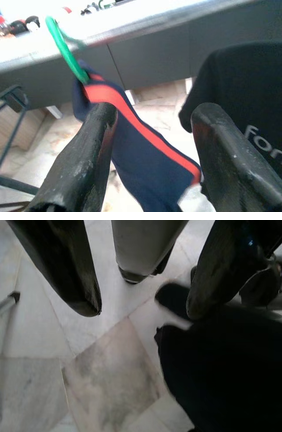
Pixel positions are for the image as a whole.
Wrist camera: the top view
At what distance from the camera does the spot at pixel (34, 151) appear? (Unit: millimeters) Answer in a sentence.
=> From the viewpoint of this photo, the spot at pixel (34, 151) is 1140 millimeters away.
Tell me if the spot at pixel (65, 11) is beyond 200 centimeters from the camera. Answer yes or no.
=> no
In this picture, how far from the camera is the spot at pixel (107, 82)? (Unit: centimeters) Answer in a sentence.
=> The spot at pixel (107, 82) is at a depth of 13.5 centimeters.
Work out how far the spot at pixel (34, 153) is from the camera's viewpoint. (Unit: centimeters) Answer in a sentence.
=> The depth of the spot at pixel (34, 153) is 112.4 centimeters.
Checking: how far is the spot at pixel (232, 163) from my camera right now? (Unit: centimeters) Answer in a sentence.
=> The z-distance from the camera to the spot at pixel (232, 163) is 6.0 centimeters.
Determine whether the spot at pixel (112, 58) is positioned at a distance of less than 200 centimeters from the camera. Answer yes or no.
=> yes
